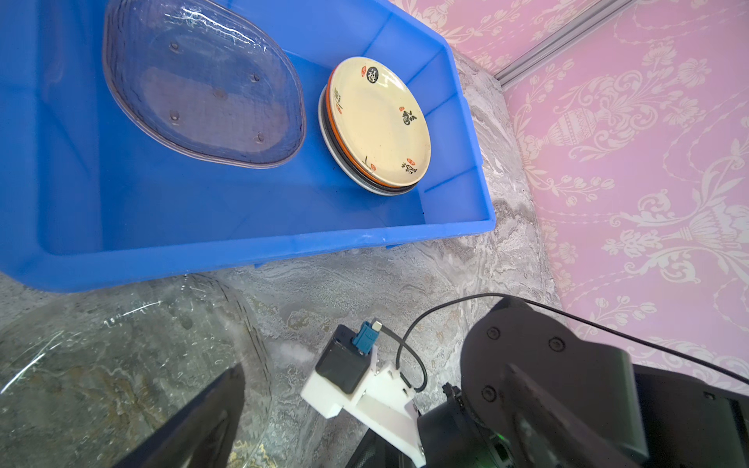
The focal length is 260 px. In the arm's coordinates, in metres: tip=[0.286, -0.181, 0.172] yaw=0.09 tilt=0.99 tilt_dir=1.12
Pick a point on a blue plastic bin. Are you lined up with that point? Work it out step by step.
Blue plastic bin: at (115, 210)
Spot straight below the gripper: (253, 349)
Offset right in the picture: about -0.102 m
Offset up in the picture: about 0.087 m
Picture right, in the arm's axes = (cos(yaw), sin(yaw)) = (cos(0.09), sin(0.09)) = (0.996, 0.090)
Picture up, in the arm's axes = (-sin(yaw), cos(yaw)) = (-0.090, 0.996)
Move = offset right * picture right + offset up * picture up = -0.102 * (0.996, 0.090) + 0.087 * (-0.090, 0.996) = (-0.109, 0.077) m
New position = tip + move = (0.286, -0.181) + (-0.109, 0.077) = (0.177, -0.104) m
Length of the move = sqrt((-0.109)^2 + 0.077^2) = 0.133 m
Lined up (within 0.02 m)? 0.133 >= 0.02, so no
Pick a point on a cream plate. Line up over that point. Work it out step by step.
Cream plate: at (380, 129)
Spot straight below the gripper: (253, 349)
Offset right in the picture: about 0.110 m
Offset up in the picture: about 0.233 m
Picture right, in the arm's axes = (cos(yaw), sin(yaw)) = (cos(0.09), sin(0.09)) = (0.996, 0.090)
Picture up, in the arm's axes = (-sin(yaw), cos(yaw)) = (-0.090, 0.996)
Move = offset right * picture right + offset up * picture up = 0.110 * (0.996, 0.090) + 0.233 * (-0.090, 0.996) = (0.089, 0.242) m
New position = tip + move = (0.286, -0.181) + (0.089, 0.242) = (0.375, 0.061) m
Length of the move = sqrt(0.089^2 + 0.242^2) = 0.258 m
Lined up before the move (within 0.02 m)? 0.258 >= 0.02, so no
